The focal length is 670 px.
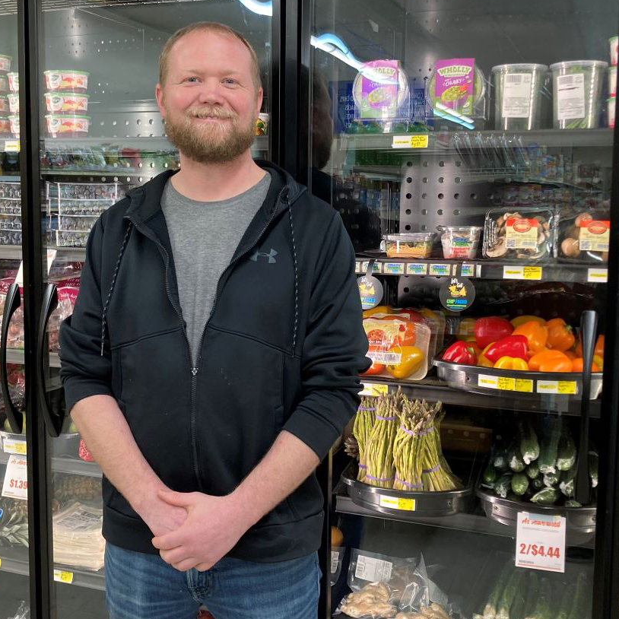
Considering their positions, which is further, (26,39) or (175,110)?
(26,39)

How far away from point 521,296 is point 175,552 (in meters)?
1.31

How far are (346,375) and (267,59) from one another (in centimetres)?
117

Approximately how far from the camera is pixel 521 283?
2133mm

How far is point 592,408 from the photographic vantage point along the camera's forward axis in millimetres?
1729

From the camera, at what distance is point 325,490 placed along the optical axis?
6.38 ft

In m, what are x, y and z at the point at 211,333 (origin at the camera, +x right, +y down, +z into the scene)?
(-0.22, 0.05, 1.51)

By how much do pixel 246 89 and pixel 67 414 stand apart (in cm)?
142

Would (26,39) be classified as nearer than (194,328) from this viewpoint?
No

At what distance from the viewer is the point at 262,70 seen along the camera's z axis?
210 centimetres

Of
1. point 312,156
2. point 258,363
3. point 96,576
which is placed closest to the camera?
point 258,363

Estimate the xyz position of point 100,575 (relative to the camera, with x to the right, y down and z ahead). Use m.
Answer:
(-0.67, 0.86, 2.22)

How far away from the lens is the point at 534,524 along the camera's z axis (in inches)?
71.0

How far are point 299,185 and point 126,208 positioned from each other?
43 cm

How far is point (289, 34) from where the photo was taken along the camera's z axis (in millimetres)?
1791

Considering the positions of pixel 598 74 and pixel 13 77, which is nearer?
pixel 598 74

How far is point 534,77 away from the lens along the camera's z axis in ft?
6.05

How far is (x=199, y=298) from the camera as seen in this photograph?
5.12ft

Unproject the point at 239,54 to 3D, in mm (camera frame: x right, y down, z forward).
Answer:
(-163, -600, 1573)

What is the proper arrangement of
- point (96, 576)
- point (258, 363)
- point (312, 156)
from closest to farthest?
point (258, 363)
point (312, 156)
point (96, 576)

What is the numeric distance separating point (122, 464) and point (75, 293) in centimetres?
93

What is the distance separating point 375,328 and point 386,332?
40mm

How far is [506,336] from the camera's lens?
199cm
